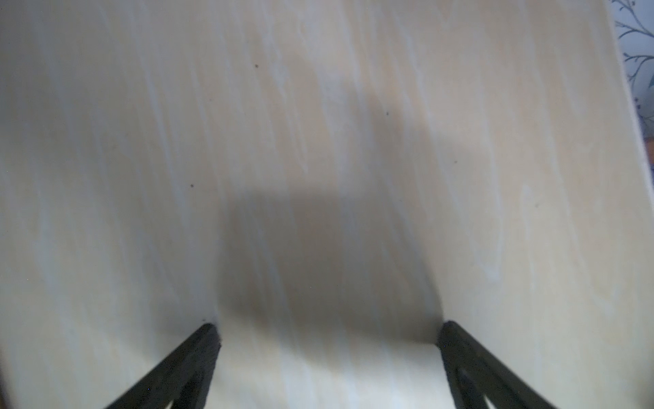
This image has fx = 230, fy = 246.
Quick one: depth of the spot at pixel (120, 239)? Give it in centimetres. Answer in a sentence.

The spot at pixel (120, 239) has a depth from the camera of 9.8 centimetres.

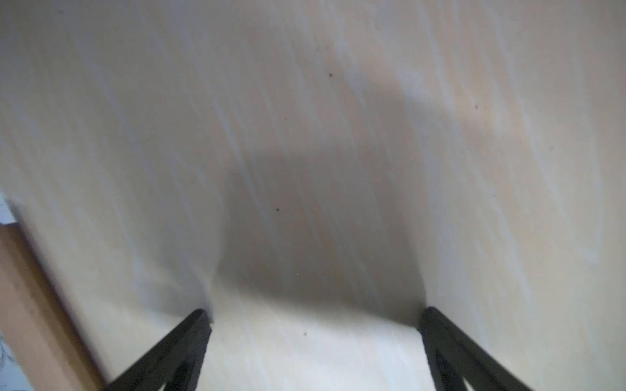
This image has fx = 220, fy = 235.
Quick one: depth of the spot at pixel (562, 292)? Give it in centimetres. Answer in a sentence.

The spot at pixel (562, 292) has a depth from the camera of 9.4 centimetres.

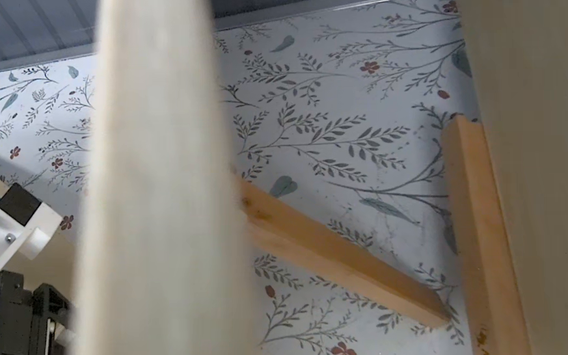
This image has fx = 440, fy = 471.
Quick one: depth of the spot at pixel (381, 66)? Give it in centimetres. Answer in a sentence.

The spot at pixel (381, 66) has a depth from the camera of 44.4 centimetres.

